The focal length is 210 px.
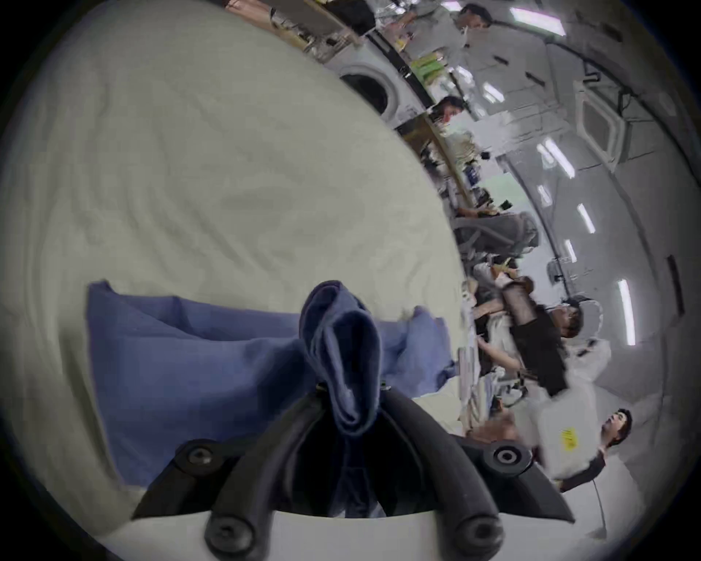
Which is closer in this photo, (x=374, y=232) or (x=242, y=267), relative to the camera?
(x=242, y=267)

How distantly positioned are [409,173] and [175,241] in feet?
2.36

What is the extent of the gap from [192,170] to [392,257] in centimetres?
29.6

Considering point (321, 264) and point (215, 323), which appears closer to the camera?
point (215, 323)

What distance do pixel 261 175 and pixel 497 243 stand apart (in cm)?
153.3

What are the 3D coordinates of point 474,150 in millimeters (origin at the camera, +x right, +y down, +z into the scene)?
(899, -953, 1151)

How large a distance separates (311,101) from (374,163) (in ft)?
0.62

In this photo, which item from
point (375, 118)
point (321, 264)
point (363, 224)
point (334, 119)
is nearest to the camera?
point (321, 264)

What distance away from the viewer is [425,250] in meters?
0.48

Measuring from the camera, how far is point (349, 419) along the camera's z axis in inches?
2.76

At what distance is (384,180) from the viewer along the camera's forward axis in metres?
0.42

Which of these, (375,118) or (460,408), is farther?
(375,118)

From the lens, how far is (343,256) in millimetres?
241

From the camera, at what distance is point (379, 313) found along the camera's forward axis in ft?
0.87

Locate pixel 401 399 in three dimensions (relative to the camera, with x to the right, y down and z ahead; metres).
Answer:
(0.021, 0.049, 0.076)

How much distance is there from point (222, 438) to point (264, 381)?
0.174 ft

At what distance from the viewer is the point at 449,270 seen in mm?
640

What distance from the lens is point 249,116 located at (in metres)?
0.17

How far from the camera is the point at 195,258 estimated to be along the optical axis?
117 millimetres

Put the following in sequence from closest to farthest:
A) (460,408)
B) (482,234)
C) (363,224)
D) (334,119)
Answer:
(363,224)
(334,119)
(460,408)
(482,234)

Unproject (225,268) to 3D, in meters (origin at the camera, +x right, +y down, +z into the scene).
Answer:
(-0.091, -0.009, 0.134)

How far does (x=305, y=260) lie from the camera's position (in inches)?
7.71

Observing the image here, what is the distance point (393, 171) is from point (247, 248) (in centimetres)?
47.9
